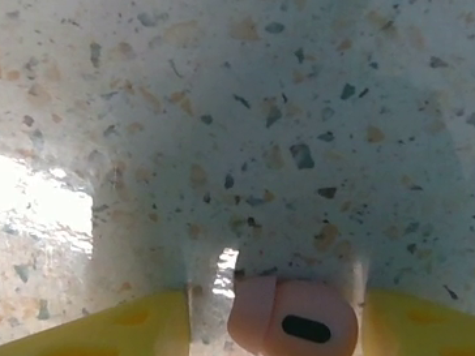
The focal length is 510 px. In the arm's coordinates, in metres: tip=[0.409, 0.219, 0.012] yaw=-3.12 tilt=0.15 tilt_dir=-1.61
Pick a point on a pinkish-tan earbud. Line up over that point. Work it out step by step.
Pinkish-tan earbud: pixel (295, 322)
Spot straight below the gripper: (274, 314)
Error right in the picture ~ 0.003 m
Error up in the picture ~ 0.006 m
Picture right, in the arm's axes = (cos(yaw), sin(yaw)) = (cos(-3.12), sin(-3.12)) = (-1.000, -0.022)
Picture up, in the arm's axes = (-sin(yaw), cos(yaw)) = (0.022, -1.000)
Move = error right * picture right + error up * picture up = 0.003 * (-1.000, -0.022) + 0.006 * (0.022, -1.000) = (-0.003, -0.006) m
Target = tip + move = (0.409, 0.219) + (-0.003, -0.006) = (0.406, 0.213) m
Distance to move = sqrt((-0.003)**2 + (-0.006)**2) = 0.007 m
Lined up before moving (within 0.02 m)? 0.007 < 0.02, so yes
